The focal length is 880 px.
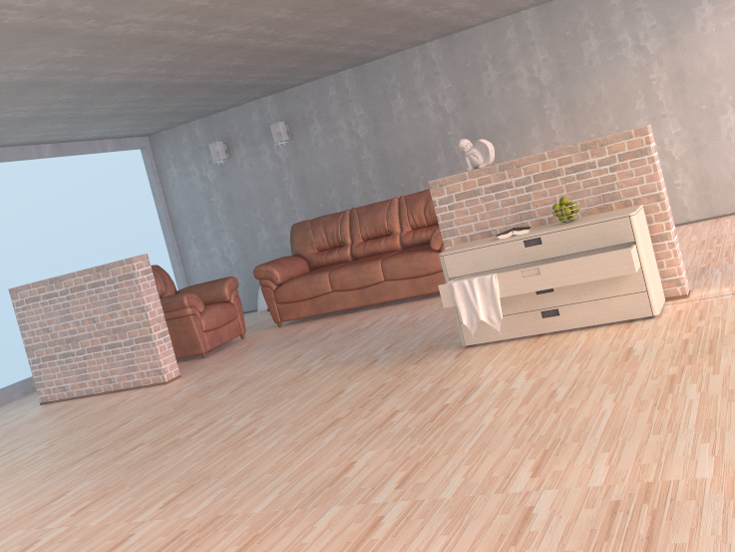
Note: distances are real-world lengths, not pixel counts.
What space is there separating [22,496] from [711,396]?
3.40 metres

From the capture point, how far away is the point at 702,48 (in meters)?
8.46

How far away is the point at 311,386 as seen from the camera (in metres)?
5.55

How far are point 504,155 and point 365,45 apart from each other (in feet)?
6.33

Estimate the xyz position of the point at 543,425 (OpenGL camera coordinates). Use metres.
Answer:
(0.71, -0.61, -3.65)

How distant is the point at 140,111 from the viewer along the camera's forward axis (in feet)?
29.2

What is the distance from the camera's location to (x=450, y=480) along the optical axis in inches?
129

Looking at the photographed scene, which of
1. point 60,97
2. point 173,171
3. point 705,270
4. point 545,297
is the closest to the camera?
point 545,297

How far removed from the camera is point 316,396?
17.2 feet

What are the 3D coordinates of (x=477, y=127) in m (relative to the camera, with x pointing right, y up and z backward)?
(1.16, 1.58, -9.42)

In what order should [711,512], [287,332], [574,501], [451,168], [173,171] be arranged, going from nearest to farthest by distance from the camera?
[711,512]
[574,501]
[287,332]
[451,168]
[173,171]

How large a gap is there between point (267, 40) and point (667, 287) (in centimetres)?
364

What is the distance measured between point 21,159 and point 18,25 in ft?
15.2

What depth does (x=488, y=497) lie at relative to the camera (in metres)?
3.02

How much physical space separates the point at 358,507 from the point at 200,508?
0.80 meters

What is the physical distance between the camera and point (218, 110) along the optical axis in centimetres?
1042

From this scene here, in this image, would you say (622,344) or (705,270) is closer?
(622,344)

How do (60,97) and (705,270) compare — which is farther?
(60,97)

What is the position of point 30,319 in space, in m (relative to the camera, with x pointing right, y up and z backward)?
(-2.92, -0.38, -7.53)

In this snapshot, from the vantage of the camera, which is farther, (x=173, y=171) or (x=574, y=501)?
(x=173, y=171)

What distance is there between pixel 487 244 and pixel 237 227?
19.5 ft

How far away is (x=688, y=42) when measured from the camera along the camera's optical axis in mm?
8496

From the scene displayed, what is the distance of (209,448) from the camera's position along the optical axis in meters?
4.63
